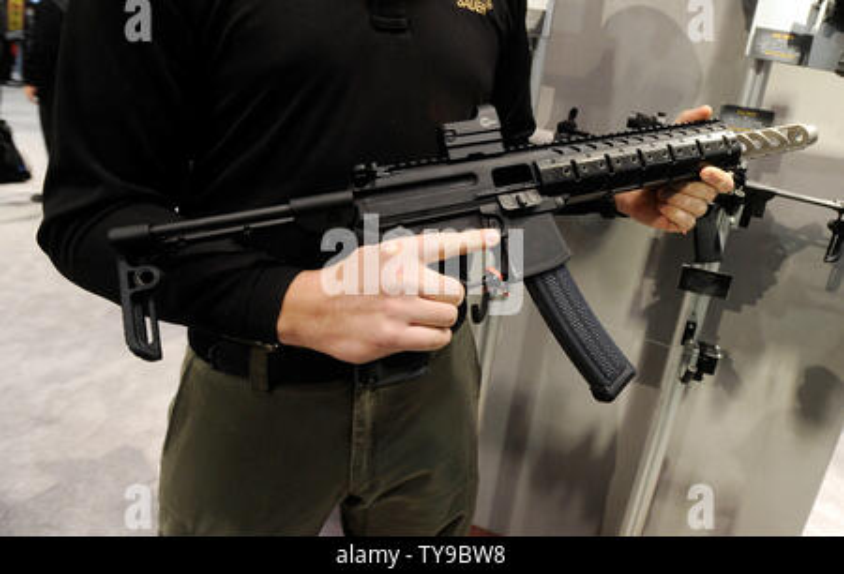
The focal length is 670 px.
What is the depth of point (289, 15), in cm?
62.3
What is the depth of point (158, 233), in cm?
57.7
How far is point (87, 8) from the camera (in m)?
0.577
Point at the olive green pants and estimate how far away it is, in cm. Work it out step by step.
Location: (325, 453)
Endpoints: (164, 464), (475, 441)
Apparent size = √((475 − 164)² + (464 − 441)²) = 312 px
True size ≈ 35.0 cm
Distance from the camera = focal length × true size / apparent size = 670 × 35.0 / 312 = 75.2 cm
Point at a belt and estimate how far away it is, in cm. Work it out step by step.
Location: (299, 364)
Endpoints: (194, 351), (422, 374)
Apparent size = √((422 − 194)² + (374 − 351)²) = 229 px
True size ≈ 24.5 cm
Distance from the camera = focal length × true size / apparent size = 670 × 24.5 / 229 = 71.7 cm
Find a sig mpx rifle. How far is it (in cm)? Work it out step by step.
Location: (481, 203)
Endpoints: (120, 265), (813, 141)
Apparent size = √((813 − 120)² + (265 − 141)²) = 704 px
True size ≈ 81.6 cm
Distance from the camera = focal length × true size / apparent size = 670 × 81.6 / 704 = 77.7 cm
